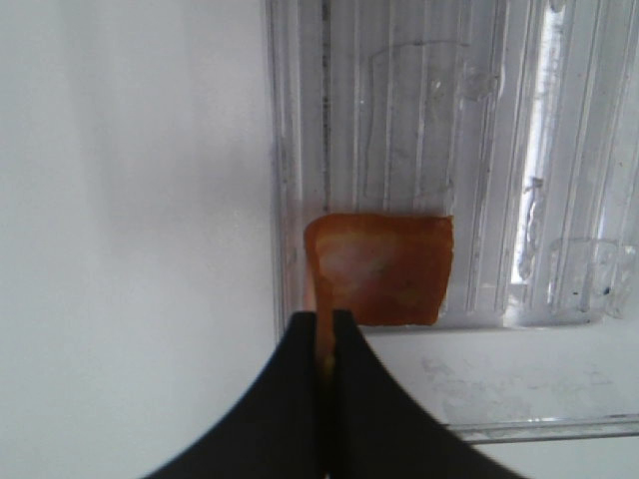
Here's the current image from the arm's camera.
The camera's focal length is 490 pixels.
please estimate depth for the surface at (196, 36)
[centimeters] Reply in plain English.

Somewhere near 15.4 centimeters.

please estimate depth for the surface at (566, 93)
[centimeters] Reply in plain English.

Somewhere near 16.7 centimeters.

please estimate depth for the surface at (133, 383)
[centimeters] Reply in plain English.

Somewhere near 19.1 centimeters.

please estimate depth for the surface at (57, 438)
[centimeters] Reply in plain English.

Somewhere near 19.7 centimeters.

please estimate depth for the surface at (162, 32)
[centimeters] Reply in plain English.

Somewhere near 15.3 centimeters.

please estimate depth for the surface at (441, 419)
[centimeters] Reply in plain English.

Somewhere near 20.7 centimeters.

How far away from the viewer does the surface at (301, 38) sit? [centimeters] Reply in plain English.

Somewhere near 15.6 centimeters.

